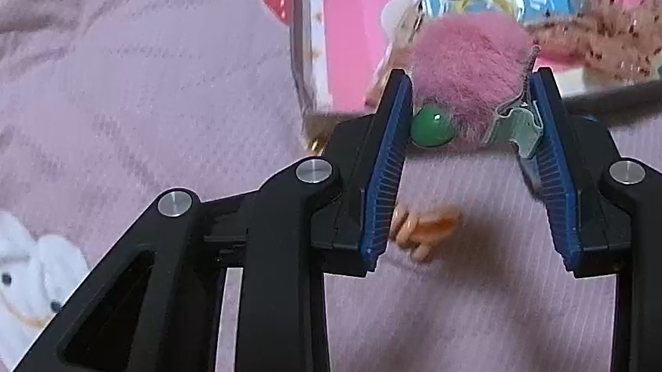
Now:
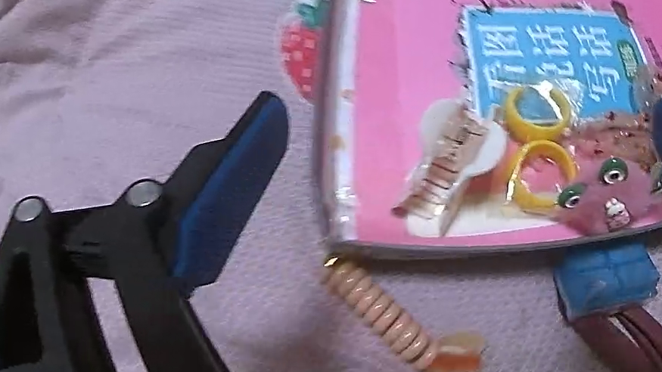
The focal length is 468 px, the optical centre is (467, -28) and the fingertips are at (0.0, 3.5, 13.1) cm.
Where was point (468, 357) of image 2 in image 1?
[446, 223]
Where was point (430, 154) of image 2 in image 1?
[392, 56]
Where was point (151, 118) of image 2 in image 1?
[149, 55]
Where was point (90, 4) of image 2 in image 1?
out of view
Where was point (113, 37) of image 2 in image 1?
out of view
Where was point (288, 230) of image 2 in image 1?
[275, 128]
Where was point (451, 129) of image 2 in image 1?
[409, 35]
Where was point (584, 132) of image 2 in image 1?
[526, 30]
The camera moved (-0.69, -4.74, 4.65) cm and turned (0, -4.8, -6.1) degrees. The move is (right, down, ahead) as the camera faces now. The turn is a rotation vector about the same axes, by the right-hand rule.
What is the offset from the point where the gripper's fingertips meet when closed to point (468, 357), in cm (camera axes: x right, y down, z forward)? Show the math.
Same point in image 1: (446, 223)
Lens distortion: too large to triangulate
Estimated depth ≈ 14.7 cm
Right of the camera ≈ 0.1 cm
Down from the camera ≈ 16.2 cm
From the fingertips = (right, down, depth) − fingertips = (0.1, 16.2, 14.7) − (0.0, 3.5, 13.1) = (0.1, 12.7, 1.6) cm
Would the fingertips close on that exact spot? no
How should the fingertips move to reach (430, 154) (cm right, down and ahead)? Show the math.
Same point in image 1: (392, 56)
Lens distortion: too large to triangulate
Estimated depth ≈ 19.3 cm
Right of the camera ≈ -1.6 cm
Down from the camera ≈ 8.0 cm
From the fingertips = (right, down, depth) − fingertips = (-1.6, 8.0, 19.3) − (0.0, 3.5, 13.1) = (-1.6, 4.5, 6.2) cm
Would the fingertips close on that exact spot? no
